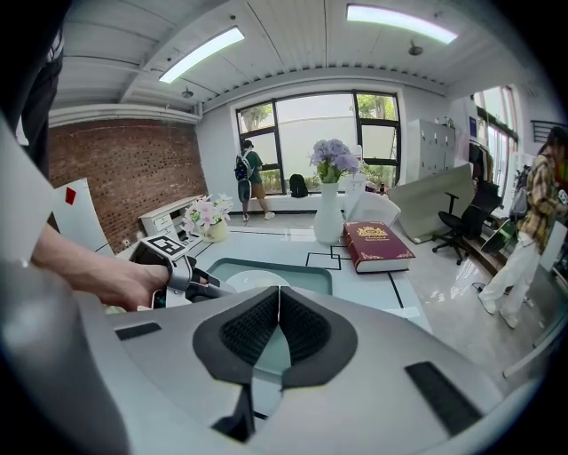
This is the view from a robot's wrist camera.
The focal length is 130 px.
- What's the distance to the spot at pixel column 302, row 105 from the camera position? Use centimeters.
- Roughly 228.3 cm.
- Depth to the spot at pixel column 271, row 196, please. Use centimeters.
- Approximately 305.5 cm.
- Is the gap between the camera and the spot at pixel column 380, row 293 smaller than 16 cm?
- no
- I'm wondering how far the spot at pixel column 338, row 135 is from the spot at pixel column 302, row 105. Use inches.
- ~39.9 in
